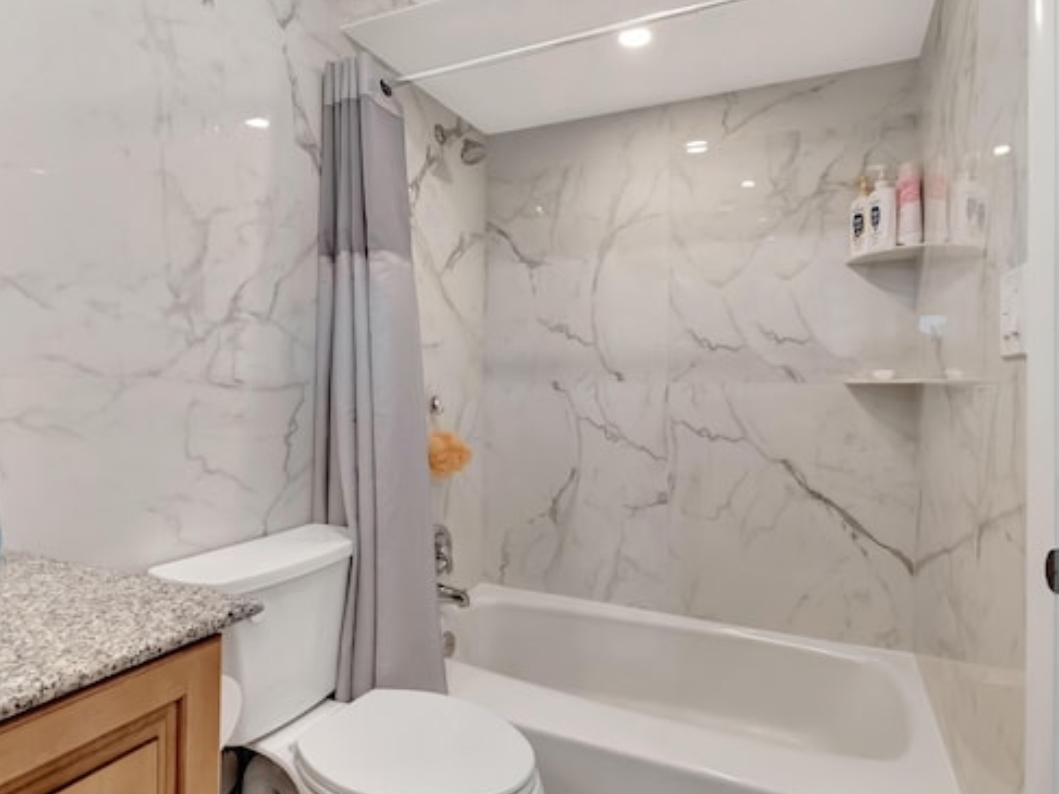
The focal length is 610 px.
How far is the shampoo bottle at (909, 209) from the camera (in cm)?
166.0
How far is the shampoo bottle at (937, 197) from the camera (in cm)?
149.5
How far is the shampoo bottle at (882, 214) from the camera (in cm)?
170.9
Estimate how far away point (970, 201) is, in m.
1.180
